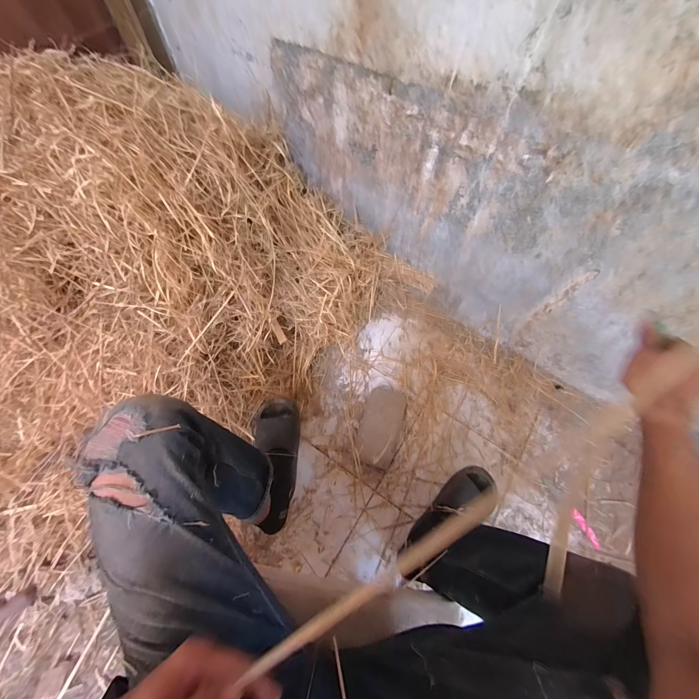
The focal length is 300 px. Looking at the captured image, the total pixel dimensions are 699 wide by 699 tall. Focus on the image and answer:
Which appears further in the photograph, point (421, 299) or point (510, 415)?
point (421, 299)

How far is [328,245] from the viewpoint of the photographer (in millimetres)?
818

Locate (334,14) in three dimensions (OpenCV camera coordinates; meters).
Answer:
(-0.029, -0.630, 0.564)

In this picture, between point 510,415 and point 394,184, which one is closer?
point 394,184

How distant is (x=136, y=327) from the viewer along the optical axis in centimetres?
63.8

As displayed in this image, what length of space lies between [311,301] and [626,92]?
69.9cm

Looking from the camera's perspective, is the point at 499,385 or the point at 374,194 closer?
the point at 374,194

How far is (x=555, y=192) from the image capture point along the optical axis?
0.580 m

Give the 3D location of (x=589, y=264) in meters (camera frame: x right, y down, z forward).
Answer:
(0.512, -0.181, 0.639)

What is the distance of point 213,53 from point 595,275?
106.6 cm

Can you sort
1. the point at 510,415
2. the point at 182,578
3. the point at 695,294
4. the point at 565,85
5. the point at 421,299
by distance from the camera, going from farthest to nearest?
1. the point at 421,299
2. the point at 510,415
3. the point at 695,294
4. the point at 565,85
5. the point at 182,578

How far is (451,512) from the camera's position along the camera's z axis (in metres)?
0.789

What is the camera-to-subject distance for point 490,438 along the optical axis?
86.7 centimetres

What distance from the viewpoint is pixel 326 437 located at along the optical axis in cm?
86.1

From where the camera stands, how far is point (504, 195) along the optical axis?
635mm

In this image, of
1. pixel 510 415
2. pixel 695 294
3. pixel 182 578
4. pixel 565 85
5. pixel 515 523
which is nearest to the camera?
pixel 182 578

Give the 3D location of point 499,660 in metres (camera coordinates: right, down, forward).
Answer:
(0.164, 0.341, 0.329)

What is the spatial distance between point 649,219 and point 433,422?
0.629 meters

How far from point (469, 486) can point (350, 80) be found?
100.7 centimetres

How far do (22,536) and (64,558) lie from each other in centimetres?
10.7

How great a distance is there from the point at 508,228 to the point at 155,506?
81.9cm

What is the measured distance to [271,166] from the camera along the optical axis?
780mm

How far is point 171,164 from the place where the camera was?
60.1 centimetres
